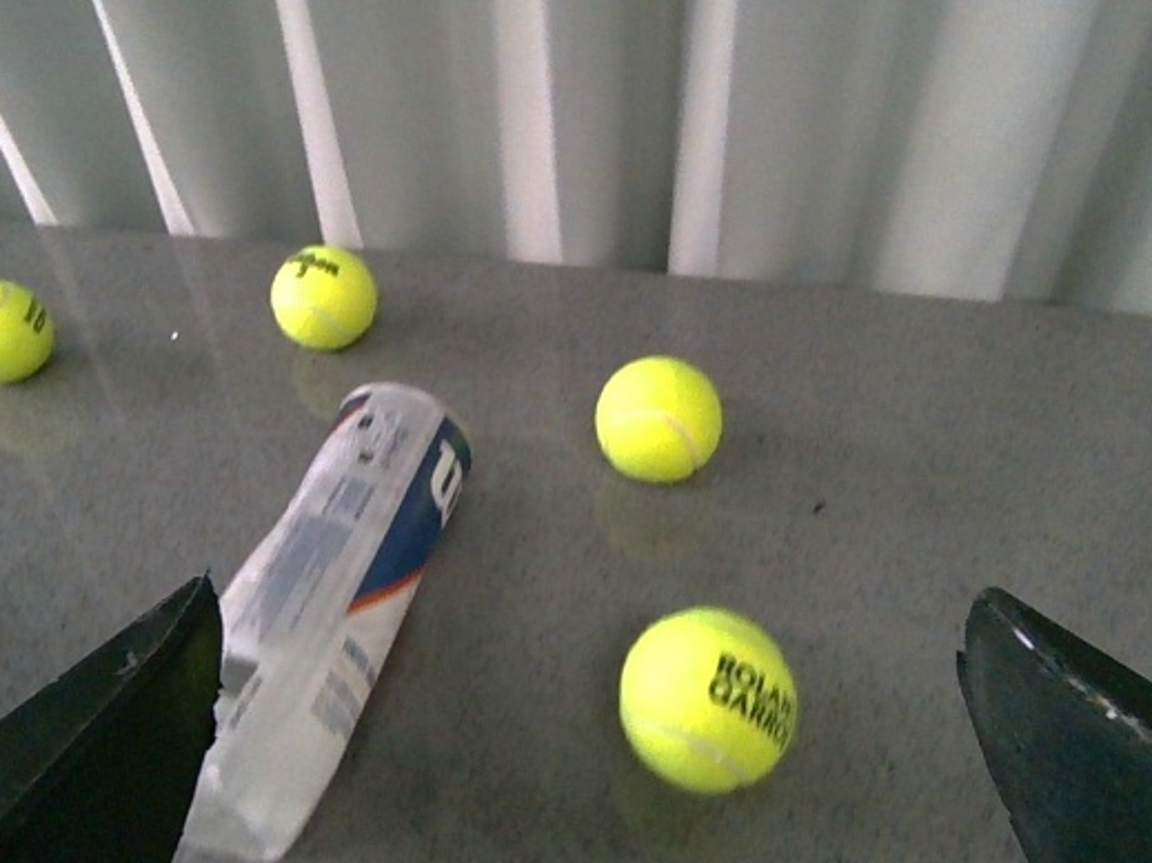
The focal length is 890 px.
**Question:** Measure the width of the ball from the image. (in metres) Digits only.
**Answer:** 0.07

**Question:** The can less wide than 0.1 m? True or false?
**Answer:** true

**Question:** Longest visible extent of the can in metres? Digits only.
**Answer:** 0.22

